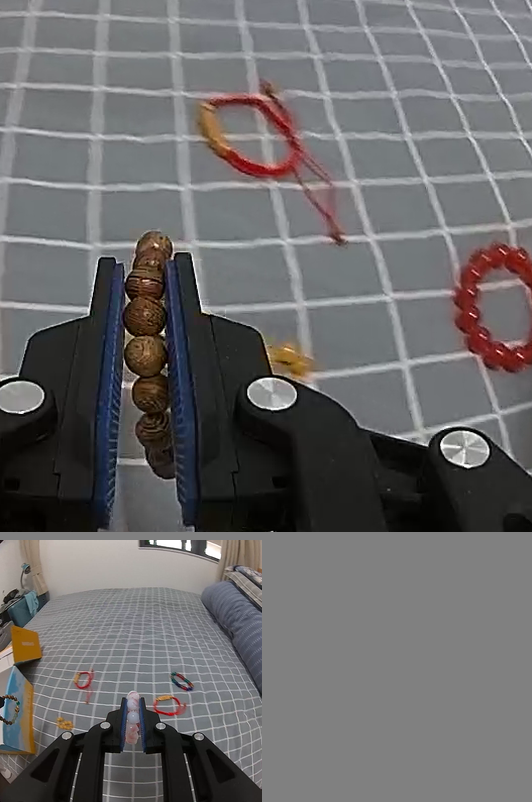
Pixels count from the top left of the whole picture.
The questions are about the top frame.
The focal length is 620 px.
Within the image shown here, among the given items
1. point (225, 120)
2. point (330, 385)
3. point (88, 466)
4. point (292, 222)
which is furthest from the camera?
point (225, 120)

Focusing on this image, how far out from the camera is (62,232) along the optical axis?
0.982 ft

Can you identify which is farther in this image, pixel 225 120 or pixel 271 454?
pixel 225 120

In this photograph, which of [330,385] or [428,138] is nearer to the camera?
[330,385]

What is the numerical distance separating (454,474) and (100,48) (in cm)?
36.4

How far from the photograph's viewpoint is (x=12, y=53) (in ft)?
1.16

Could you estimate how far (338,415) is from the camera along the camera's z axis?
0.08 m

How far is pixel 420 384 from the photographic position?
0.31 meters

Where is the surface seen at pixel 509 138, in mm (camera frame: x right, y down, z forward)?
(174, -80, 409)

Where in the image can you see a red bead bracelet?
(504,307)

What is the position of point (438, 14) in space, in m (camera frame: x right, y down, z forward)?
(0.151, -0.200, 0.475)

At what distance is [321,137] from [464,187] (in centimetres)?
9.6

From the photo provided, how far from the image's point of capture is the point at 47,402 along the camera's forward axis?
7.9 centimetres

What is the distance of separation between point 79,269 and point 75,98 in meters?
0.12

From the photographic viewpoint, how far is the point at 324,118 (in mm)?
380

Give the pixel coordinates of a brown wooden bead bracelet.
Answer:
(150,347)

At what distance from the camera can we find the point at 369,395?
0.977ft

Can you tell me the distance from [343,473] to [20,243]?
25.5 centimetres

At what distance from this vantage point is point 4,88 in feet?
1.11
